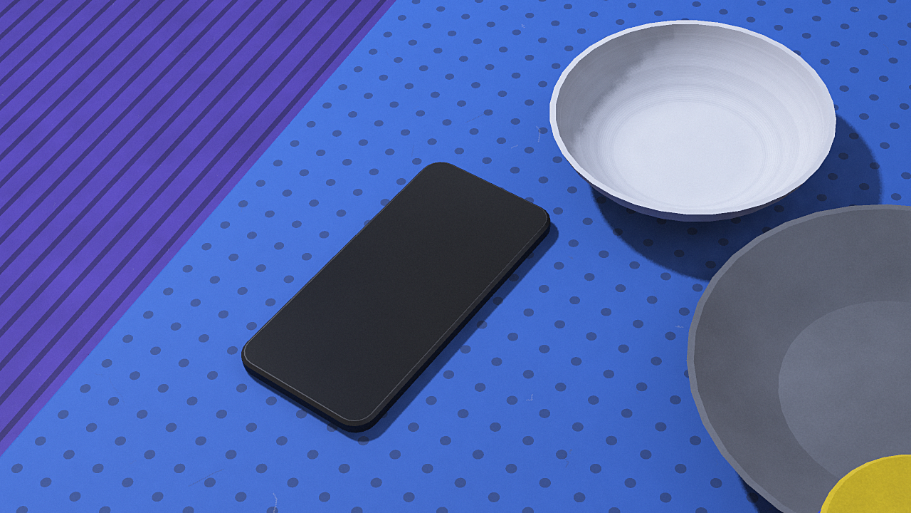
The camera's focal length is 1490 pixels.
Camera-to-bowl at column 692, row 120 range? Round it. Say it as you would aloud. Seventy-six centimetres.
depth from camera for the point at column 903, row 127
Round it. Say it as you would aloud. Seventy-six centimetres.
Depth to the phone at column 395, row 296, please. Round it. Say it as you would aloud. Sixty-nine centimetres.
Which sits further from the lens, the point at column 529, row 507 or the point at column 146, row 105? The point at column 146, row 105.
Are the camera and the point at column 884, row 44 less than 200 centimetres apart? Answer yes or no. Yes.
